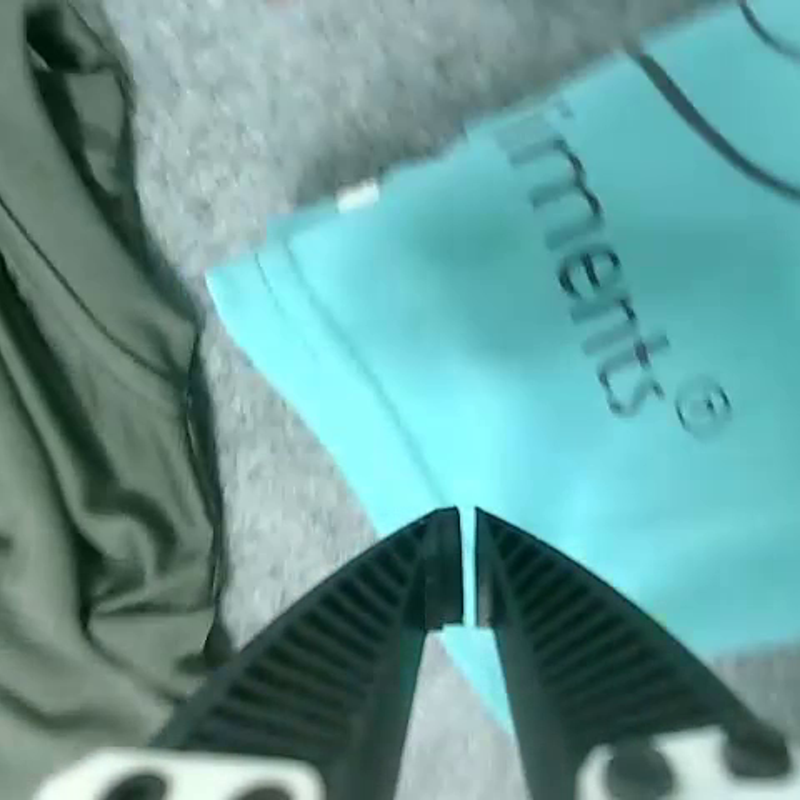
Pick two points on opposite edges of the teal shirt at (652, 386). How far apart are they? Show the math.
Actual size ≈ 13.2 cm
Opposite edges: (568, 83), (726, 650)
Size in the image = √((726 − 568)² + (650 − 83)²) = 589 px
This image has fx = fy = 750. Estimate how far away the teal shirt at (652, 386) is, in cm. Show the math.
Depth = focal length × actual size ÷ size in the image = 750 × 13.2 ÷ 589 = 16.8 cm
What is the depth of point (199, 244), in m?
0.195
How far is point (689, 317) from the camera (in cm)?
16.2
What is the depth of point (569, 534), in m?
0.172
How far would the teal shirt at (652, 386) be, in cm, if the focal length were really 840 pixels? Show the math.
Depth = focal length × actual size ÷ size in the image = 840 × 13.2 ÷ 589 = 18.8 cm
